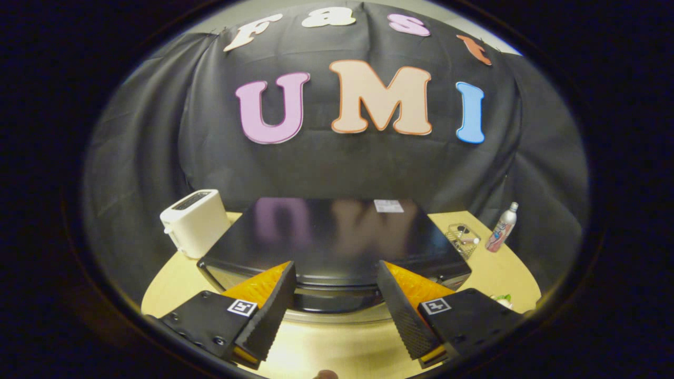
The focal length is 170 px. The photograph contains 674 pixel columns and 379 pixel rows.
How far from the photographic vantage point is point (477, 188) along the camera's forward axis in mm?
612

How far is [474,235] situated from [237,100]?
1013mm

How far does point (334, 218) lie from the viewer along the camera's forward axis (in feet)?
0.853

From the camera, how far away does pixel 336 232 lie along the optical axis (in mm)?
224

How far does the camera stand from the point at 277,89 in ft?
1.464

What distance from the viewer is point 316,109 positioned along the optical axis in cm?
48.4

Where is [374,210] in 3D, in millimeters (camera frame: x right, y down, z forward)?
(56, 28, 284)

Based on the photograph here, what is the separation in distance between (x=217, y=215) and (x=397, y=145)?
2.100 feet

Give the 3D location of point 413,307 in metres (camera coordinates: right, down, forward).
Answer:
(0.039, 0.068, 0.068)

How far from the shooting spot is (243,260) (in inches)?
6.36

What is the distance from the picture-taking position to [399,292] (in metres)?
0.086

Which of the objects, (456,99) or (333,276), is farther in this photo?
(456,99)

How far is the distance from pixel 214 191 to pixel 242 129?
27.7cm

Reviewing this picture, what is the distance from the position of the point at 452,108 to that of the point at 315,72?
0.511 meters

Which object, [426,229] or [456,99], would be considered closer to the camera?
[426,229]

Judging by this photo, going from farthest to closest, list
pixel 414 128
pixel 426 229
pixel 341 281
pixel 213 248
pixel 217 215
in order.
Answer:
pixel 414 128 > pixel 217 215 > pixel 426 229 > pixel 213 248 > pixel 341 281

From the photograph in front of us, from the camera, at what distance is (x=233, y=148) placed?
0.544 meters

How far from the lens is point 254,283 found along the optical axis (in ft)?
0.306

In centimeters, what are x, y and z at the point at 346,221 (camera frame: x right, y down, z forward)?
(0.9, 4.2, 25.1)

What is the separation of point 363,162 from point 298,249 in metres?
0.451

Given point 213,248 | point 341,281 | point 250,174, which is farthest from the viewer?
point 250,174

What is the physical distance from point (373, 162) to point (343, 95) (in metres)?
0.280
